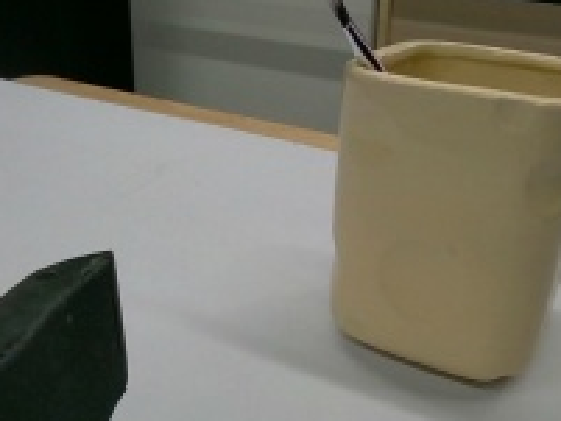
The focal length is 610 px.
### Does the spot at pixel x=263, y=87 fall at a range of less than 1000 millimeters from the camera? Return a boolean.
False

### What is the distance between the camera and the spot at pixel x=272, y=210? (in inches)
Approx. 14.0 inches.

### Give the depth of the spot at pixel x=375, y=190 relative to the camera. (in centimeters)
Approx. 20.2 centimeters.

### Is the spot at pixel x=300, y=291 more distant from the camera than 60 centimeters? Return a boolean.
False

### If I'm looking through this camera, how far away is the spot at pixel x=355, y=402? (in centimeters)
Approx. 20.9 centimeters.

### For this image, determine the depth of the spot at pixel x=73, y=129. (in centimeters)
Approx. 48.8 centimeters.

